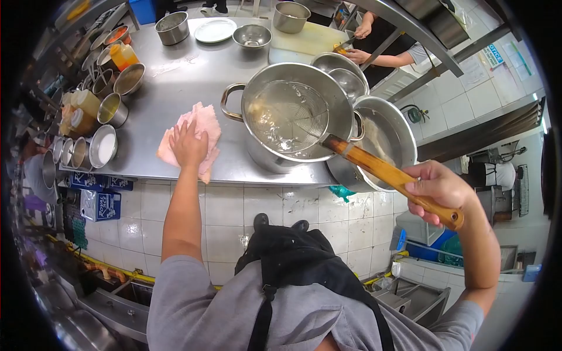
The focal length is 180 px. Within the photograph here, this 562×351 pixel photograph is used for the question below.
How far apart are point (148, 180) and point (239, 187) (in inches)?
30.84

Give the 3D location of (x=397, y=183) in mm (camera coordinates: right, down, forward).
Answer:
(179, 17, 237)

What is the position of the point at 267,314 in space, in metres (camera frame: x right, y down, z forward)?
(-0.018, 0.179, 0.176)

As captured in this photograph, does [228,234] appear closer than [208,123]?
No

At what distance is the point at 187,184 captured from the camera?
398mm

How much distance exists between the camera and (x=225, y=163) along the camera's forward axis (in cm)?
53.7

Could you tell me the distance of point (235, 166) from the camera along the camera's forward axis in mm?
542

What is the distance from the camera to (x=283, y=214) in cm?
139.3

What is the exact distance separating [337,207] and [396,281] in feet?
3.731

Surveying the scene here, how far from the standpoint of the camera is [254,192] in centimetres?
137.0

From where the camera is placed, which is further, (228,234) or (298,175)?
(228,234)

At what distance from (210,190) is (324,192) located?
948 millimetres

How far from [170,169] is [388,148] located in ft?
2.564

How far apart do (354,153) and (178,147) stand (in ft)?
1.477

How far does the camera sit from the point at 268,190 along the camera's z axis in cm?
138.8

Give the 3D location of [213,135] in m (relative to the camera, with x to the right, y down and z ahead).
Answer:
(-0.209, -0.117, 0.521)

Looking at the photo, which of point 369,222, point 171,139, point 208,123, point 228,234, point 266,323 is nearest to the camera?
point 266,323

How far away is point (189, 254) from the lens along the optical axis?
28.7 cm

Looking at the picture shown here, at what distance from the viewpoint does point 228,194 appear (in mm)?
1337

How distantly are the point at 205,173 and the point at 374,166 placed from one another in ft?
1.464

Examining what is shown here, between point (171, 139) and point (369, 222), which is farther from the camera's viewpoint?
point (369, 222)

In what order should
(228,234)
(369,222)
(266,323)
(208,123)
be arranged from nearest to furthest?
(266,323) < (208,123) < (228,234) < (369,222)

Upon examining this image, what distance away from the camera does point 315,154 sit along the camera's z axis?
1.422 ft
